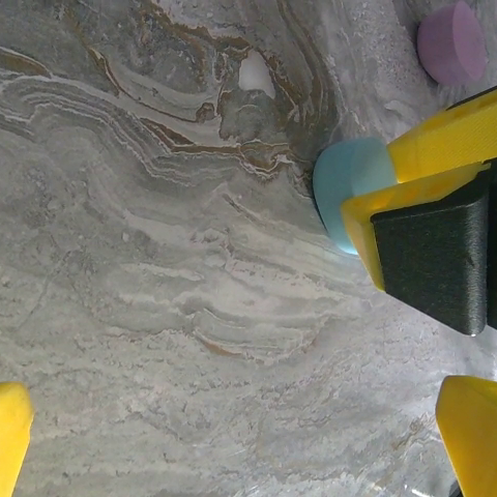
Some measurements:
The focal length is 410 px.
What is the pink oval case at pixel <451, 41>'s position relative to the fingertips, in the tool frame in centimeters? 13.4cm to the right, 8.0cm up and 20.9cm forward in the hand's frame.
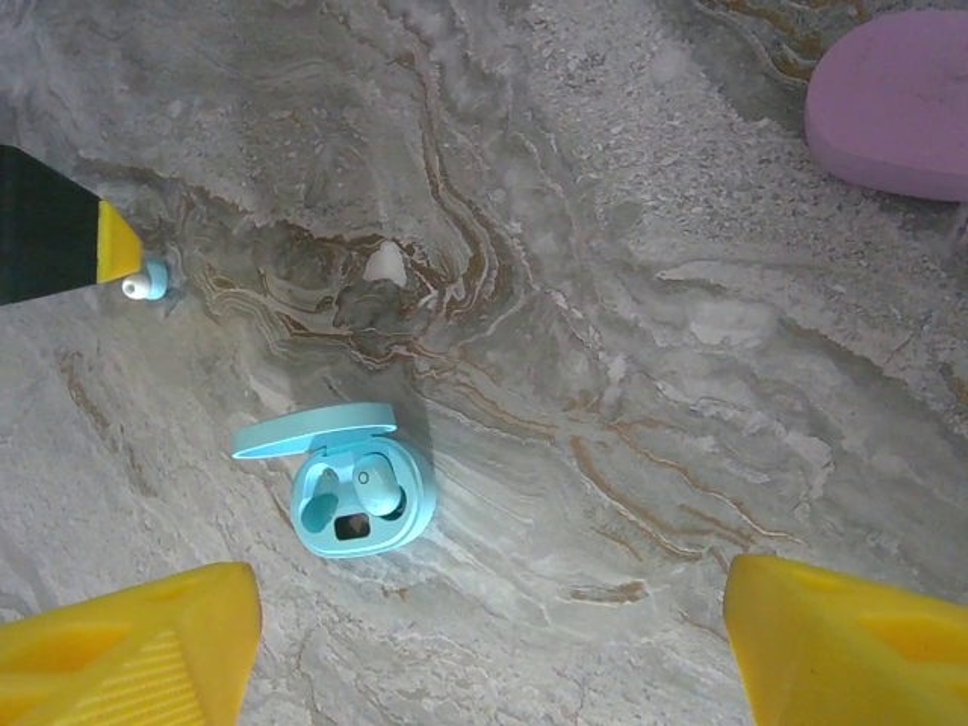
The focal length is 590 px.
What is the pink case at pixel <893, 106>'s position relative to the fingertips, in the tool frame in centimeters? 10.2cm to the right, 6.8cm up and 9.2cm forward in the hand's frame.
